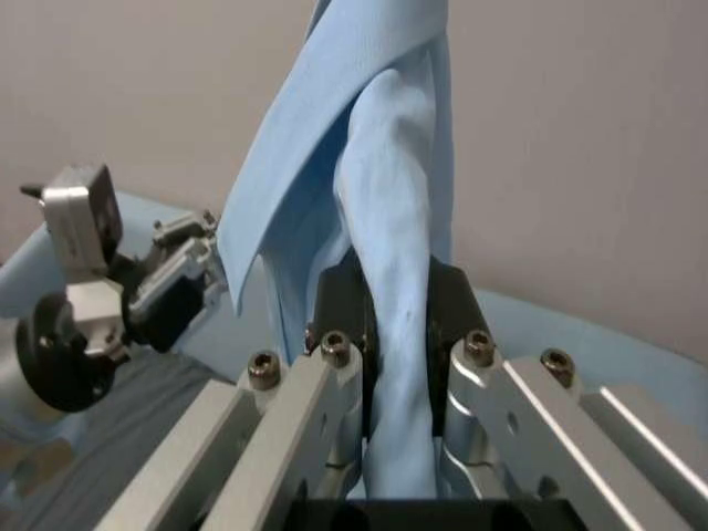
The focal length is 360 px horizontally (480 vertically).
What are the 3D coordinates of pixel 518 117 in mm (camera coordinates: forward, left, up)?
(582, -277, 184)

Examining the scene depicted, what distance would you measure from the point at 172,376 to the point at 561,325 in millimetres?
1096

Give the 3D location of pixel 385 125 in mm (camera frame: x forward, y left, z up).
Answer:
(124, -12, 37)

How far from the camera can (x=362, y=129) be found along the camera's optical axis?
0.410 feet

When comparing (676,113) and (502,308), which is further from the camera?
(502,308)

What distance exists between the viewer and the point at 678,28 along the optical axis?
0.463 m

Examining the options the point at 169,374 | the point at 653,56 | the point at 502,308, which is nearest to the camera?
the point at 653,56

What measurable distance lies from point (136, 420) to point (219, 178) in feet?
1.936

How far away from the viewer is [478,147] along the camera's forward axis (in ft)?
2.054

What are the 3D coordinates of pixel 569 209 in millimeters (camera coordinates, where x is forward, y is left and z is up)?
(587, -364, 72)

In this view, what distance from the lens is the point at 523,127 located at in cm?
58.3

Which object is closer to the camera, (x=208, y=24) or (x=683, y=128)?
(x=683, y=128)

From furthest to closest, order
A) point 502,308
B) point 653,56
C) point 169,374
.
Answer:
point 169,374, point 502,308, point 653,56

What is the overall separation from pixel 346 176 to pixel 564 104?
0.564 meters

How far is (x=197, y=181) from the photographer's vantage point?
39.77 inches

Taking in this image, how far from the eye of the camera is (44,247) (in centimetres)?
136.8

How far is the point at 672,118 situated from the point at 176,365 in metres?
1.294

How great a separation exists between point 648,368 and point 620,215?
203 mm

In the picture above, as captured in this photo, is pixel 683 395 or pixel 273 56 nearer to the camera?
pixel 683 395

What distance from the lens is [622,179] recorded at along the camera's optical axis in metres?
0.540

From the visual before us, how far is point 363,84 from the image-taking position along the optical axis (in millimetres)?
131

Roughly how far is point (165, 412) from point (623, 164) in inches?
46.29

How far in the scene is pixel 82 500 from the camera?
0.894 m
